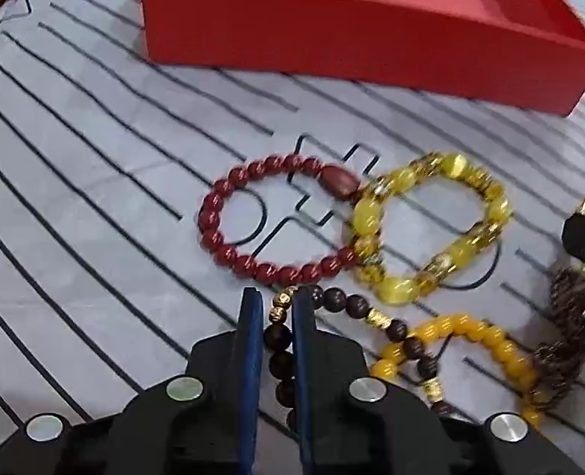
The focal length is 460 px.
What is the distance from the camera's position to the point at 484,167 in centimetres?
19.7

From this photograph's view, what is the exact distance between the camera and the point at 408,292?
15.7cm

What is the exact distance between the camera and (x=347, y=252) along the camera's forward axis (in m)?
0.162

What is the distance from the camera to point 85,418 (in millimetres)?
123

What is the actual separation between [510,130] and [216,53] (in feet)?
0.506

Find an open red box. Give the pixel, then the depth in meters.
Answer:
(350, 48), 0.198 meters

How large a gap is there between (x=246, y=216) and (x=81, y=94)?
0.101 m

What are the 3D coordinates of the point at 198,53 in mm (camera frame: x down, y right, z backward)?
(-86, -45, -202)

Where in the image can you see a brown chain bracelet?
(570, 331)

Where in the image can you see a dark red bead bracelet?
[210,220]

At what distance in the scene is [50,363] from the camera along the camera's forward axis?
0.425 ft

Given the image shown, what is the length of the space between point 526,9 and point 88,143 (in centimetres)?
28.8

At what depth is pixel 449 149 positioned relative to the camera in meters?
0.200

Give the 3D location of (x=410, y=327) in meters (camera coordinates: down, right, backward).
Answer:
(0.032, 0.041, -0.154)

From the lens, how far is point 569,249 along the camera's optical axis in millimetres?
171

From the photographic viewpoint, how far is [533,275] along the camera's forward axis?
0.560 ft

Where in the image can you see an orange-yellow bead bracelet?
(488, 331)

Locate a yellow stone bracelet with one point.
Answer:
[425, 279]

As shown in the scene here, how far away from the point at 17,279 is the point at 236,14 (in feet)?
0.464

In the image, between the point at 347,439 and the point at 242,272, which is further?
the point at 242,272

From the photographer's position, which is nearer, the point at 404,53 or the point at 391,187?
the point at 391,187

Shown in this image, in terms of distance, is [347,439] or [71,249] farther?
[71,249]
